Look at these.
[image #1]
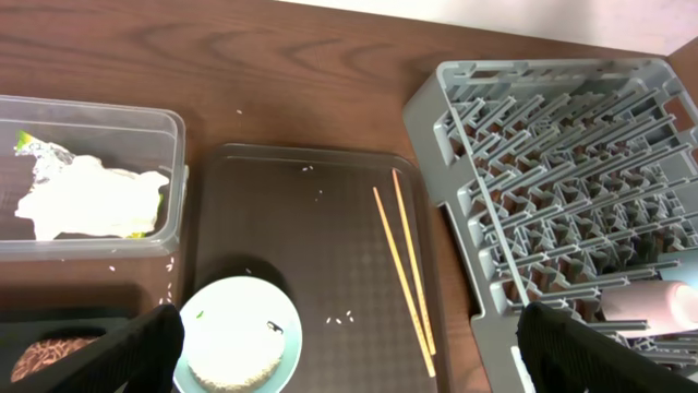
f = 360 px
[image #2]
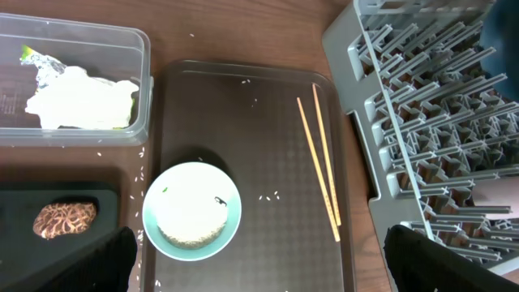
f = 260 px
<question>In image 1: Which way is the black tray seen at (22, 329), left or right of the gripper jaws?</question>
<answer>left</answer>
